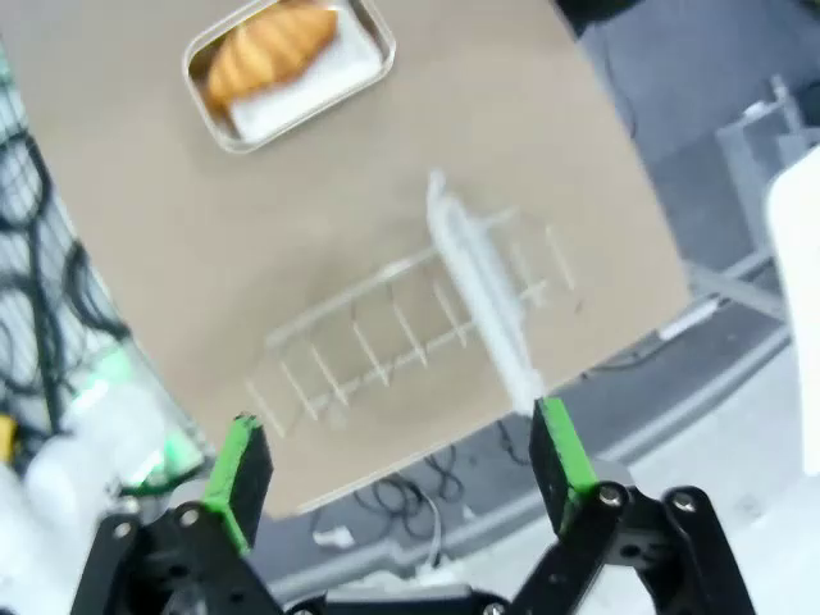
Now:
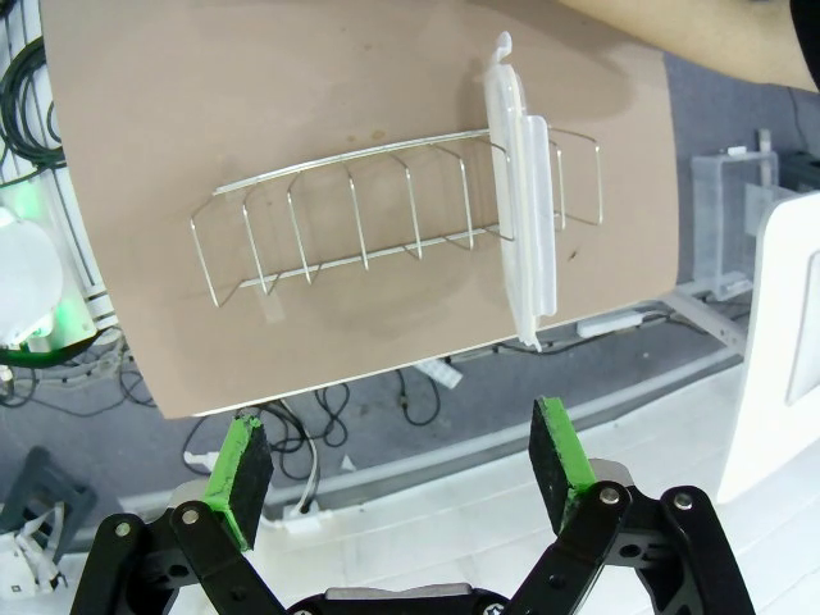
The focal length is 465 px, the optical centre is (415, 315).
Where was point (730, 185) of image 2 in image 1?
[759, 144]
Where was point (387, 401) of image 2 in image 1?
[493, 448]
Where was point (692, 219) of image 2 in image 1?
[735, 191]
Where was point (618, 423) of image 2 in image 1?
[720, 410]
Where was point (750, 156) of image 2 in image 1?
[768, 110]
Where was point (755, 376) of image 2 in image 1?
[806, 349]
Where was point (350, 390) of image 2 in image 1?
[455, 447]
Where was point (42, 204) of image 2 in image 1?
[129, 366]
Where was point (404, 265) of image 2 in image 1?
[429, 361]
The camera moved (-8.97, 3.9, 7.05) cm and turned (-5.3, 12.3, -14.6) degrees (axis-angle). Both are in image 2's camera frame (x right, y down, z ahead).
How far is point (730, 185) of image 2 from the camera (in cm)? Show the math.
Same point in image 1: (759, 144)
Lens distortion: too large to triangulate
Depth ≈ 151.4 cm
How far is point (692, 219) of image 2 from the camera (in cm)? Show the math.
Same point in image 1: (735, 191)
Lens distortion: too large to triangulate
Depth ≈ 155.9 cm
